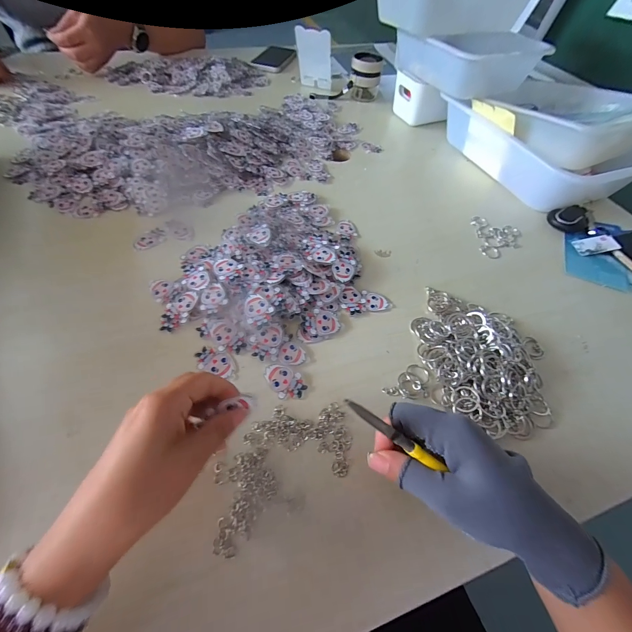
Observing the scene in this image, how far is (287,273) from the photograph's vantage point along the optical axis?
356 millimetres

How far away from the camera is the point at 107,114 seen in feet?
1.93

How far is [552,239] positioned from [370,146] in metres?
0.35

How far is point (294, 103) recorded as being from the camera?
0.67m

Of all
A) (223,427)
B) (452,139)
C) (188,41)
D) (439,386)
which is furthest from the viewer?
(188,41)

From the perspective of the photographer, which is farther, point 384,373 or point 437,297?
point 437,297

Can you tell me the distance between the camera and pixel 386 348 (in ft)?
1.11

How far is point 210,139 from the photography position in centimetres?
50.4

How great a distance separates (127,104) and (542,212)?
0.81 meters

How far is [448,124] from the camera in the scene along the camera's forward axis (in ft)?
1.97

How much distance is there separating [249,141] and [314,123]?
0.16 meters

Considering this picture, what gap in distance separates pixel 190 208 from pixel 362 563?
1.536ft

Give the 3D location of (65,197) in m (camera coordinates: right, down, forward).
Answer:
(-0.364, -0.172, 0.446)

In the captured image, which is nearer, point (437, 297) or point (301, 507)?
point (301, 507)

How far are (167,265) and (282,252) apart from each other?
0.486 ft

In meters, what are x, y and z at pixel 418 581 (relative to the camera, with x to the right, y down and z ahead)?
(0.075, 0.195, 0.225)

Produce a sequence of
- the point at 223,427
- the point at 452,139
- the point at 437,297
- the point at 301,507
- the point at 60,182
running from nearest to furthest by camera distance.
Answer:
the point at 223,427
the point at 301,507
the point at 437,297
the point at 60,182
the point at 452,139

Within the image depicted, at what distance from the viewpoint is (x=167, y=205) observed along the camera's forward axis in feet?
1.49

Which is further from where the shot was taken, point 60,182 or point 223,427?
point 60,182

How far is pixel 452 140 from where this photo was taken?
598 mm

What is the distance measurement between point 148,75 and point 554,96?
82.7cm

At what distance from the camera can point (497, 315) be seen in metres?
0.37

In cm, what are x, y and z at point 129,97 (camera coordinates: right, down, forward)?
(-39.7, -46.4, 65.2)
